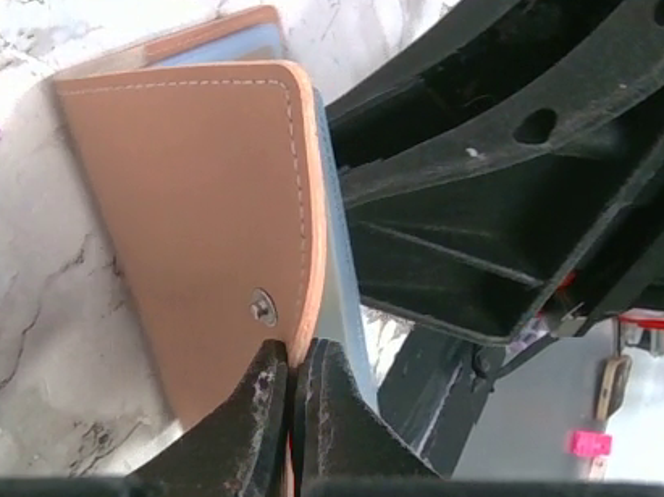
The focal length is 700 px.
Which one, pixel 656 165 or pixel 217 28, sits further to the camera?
pixel 217 28

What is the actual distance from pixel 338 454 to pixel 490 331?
0.362ft

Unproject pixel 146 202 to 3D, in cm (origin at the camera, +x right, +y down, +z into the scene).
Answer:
(-4.1, -1.0, 15.4)

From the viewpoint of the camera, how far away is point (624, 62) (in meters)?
0.14

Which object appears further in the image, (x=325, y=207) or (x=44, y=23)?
(x=44, y=23)

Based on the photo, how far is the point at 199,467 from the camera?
0.08 m

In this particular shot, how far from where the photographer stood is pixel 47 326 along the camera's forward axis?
0.538 feet

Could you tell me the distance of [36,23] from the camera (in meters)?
0.15

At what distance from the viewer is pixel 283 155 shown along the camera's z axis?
12.2cm

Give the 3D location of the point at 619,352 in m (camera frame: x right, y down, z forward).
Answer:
(0.402, 0.146, 0.966)

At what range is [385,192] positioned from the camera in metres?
0.16

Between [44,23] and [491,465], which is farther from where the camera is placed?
[491,465]

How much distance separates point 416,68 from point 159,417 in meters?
0.12

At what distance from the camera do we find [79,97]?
0.15 metres

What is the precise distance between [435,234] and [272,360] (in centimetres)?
6.4

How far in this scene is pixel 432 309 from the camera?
18.5 centimetres

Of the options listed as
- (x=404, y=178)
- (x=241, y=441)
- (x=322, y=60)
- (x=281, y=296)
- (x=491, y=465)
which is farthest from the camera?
(x=491, y=465)

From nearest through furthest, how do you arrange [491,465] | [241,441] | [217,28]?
[241,441], [217,28], [491,465]

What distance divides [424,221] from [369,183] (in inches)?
0.78

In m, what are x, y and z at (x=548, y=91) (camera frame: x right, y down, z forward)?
(0.046, -0.033, 0.147)

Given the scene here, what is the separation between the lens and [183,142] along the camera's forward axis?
137 millimetres

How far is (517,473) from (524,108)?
0.47 m

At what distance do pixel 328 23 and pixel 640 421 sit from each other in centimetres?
273.1
